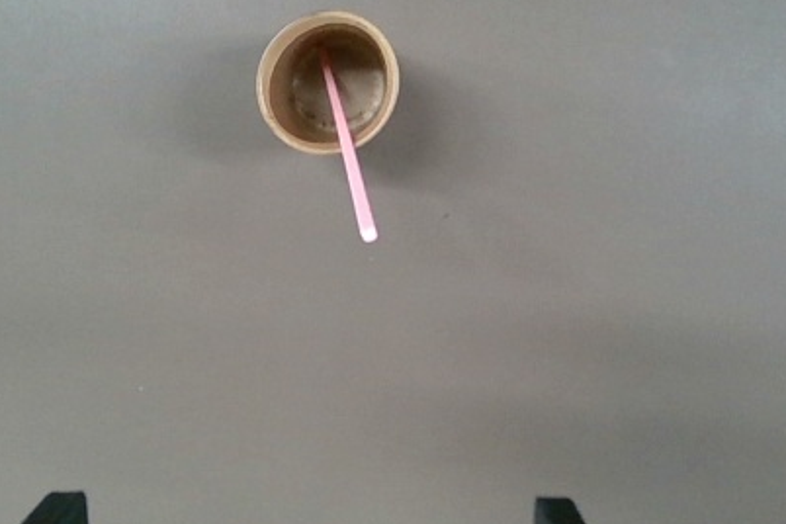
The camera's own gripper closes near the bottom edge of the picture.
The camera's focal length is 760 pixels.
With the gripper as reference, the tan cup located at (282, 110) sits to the left.
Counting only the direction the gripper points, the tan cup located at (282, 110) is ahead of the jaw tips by 33 cm.
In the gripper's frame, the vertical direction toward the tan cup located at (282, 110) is up.
